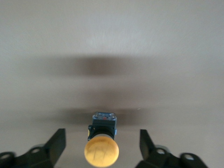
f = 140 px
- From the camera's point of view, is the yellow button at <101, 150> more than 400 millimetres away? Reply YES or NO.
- NO.
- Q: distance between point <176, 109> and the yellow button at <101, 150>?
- 145 millimetres.
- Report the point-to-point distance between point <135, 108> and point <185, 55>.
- 114 millimetres.
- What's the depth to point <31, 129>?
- 227 millimetres.
